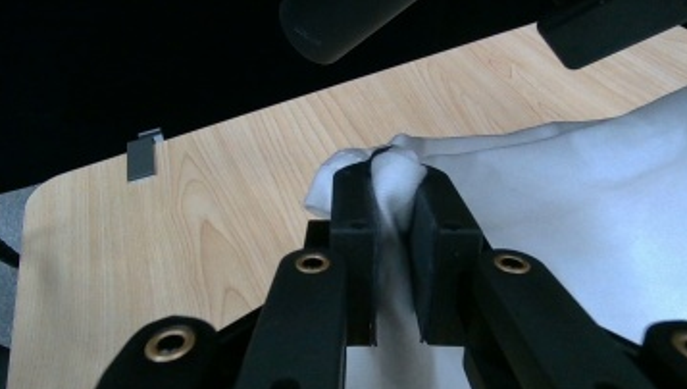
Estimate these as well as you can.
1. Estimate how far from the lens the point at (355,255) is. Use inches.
About 3 inches from the camera.
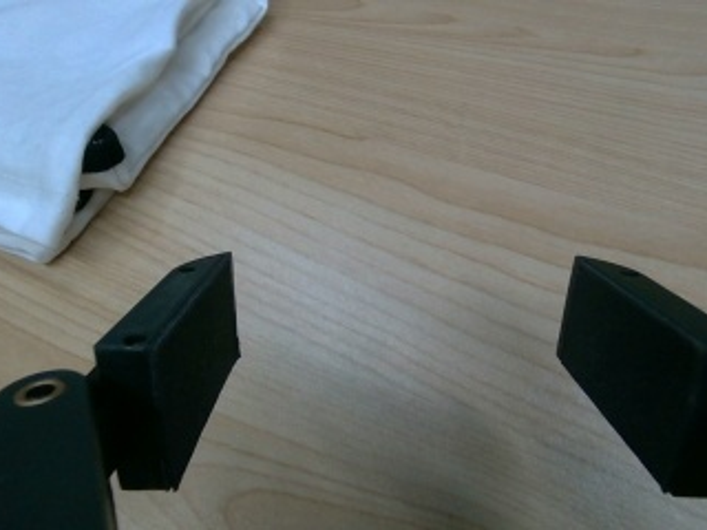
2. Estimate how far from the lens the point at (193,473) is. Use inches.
About 5 inches from the camera.
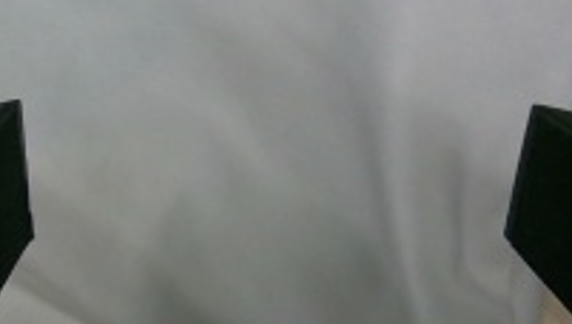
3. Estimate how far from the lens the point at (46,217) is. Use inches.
About 5 inches from the camera.
